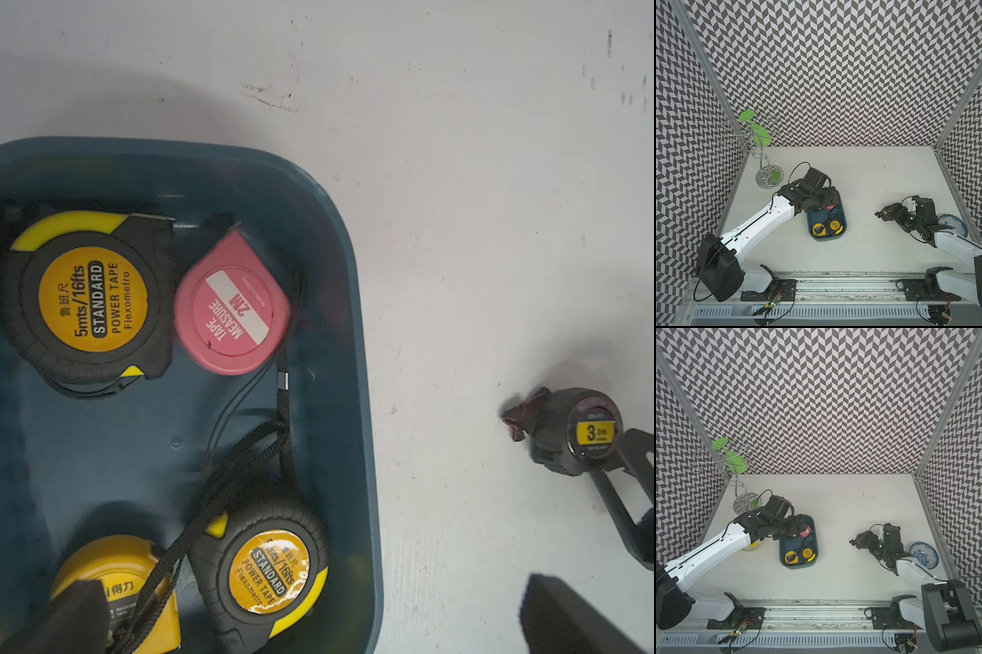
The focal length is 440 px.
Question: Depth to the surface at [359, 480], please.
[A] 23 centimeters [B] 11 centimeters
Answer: A

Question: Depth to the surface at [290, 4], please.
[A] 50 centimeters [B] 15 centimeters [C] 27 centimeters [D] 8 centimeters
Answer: C

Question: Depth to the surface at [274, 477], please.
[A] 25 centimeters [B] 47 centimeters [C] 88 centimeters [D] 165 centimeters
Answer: A

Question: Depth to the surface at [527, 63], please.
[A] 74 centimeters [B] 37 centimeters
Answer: B

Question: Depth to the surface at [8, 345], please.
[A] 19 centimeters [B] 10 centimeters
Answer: A

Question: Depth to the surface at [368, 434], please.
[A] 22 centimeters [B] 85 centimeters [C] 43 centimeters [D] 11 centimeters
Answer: A

